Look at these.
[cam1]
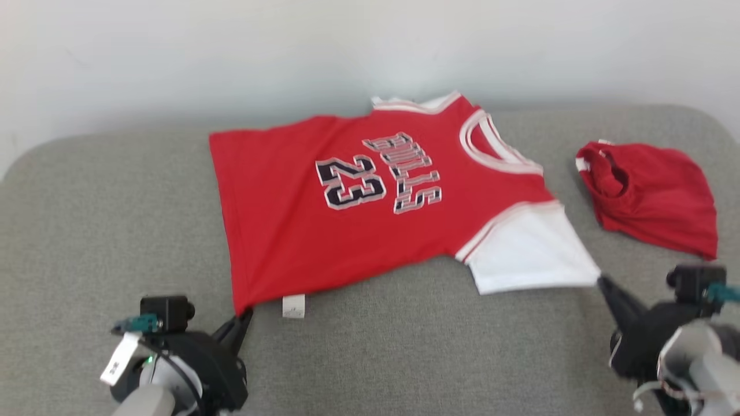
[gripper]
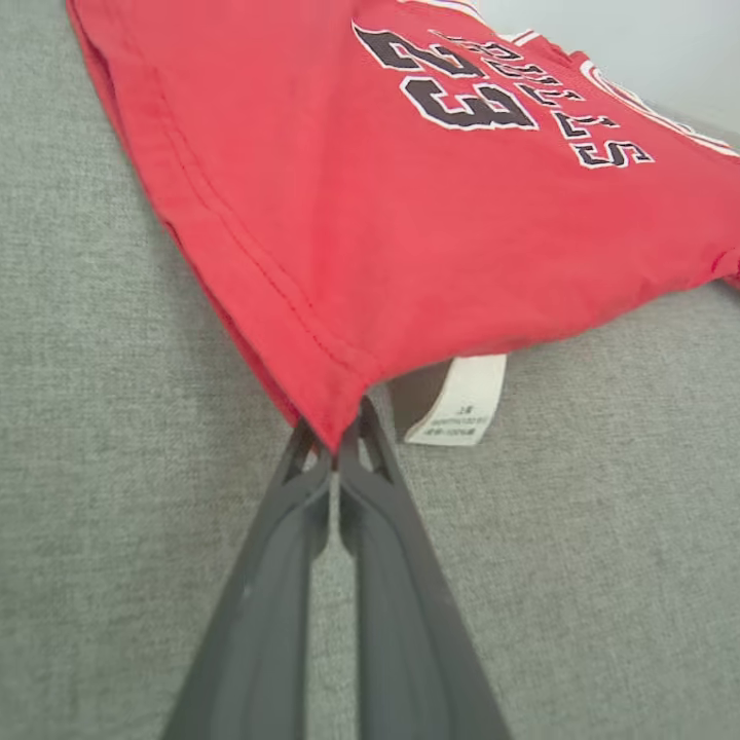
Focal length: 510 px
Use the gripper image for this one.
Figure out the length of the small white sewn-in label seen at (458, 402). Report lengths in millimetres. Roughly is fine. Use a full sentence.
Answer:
The true length of the small white sewn-in label seen at (458, 402), not its pixel size, is 31 mm.
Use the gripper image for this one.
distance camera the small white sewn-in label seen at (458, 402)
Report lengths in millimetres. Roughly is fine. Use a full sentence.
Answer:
The small white sewn-in label seen at (458, 402) is at a depth of 139 mm.
